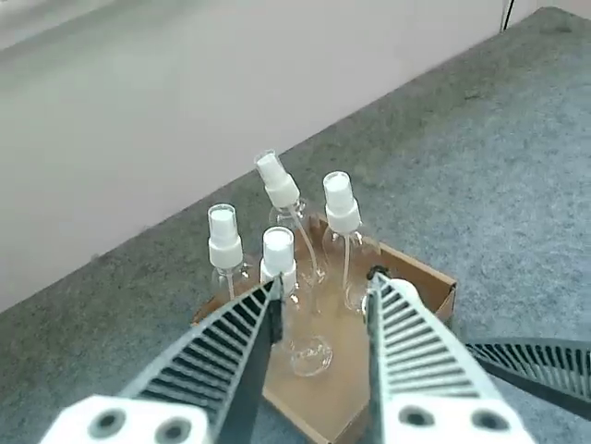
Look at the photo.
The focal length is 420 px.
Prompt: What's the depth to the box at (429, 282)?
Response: 13.0 inches

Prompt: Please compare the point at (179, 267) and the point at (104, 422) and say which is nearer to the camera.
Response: the point at (104, 422)

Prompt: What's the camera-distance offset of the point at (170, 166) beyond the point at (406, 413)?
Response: 16.2 inches

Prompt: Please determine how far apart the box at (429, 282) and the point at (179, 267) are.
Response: 10.4 inches

